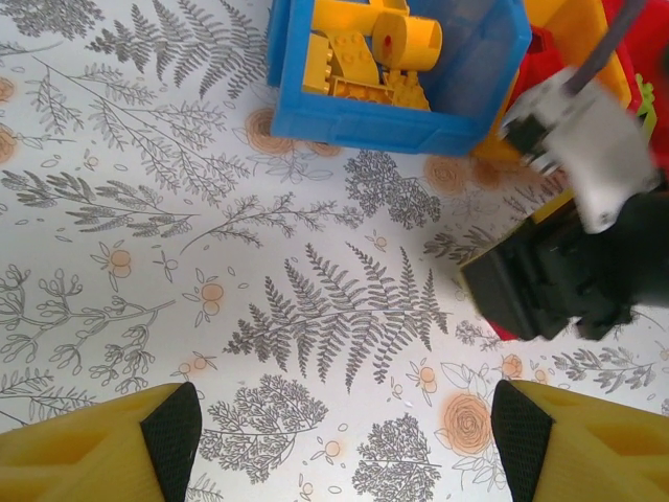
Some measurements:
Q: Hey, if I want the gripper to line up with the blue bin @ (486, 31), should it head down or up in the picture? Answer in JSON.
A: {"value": "up"}
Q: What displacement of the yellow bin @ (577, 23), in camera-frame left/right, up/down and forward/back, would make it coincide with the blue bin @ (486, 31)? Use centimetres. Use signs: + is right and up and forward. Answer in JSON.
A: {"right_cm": -11.8, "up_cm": -5.8, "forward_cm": -9.2}
